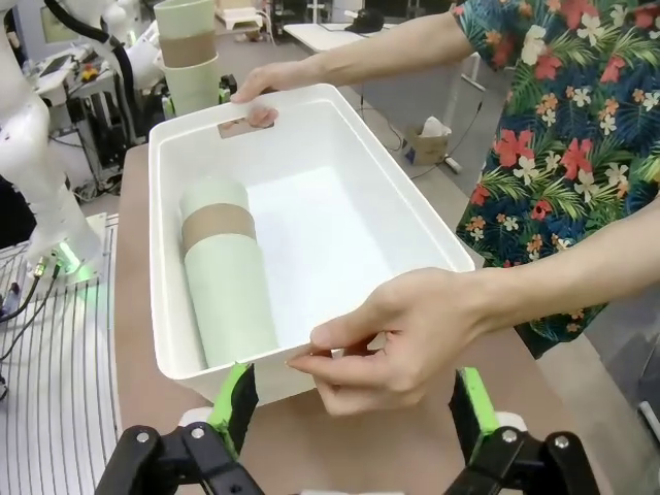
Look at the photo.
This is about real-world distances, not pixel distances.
The estimated distance from pixel (330, 449) to pixel (465, 108) is 3532 millimeters.
The z-distance from the camera to pixel (120, 151) is 2232 millimeters.
Pixel (423, 359) and pixel (382, 460) sit about 262 millimeters from each other.
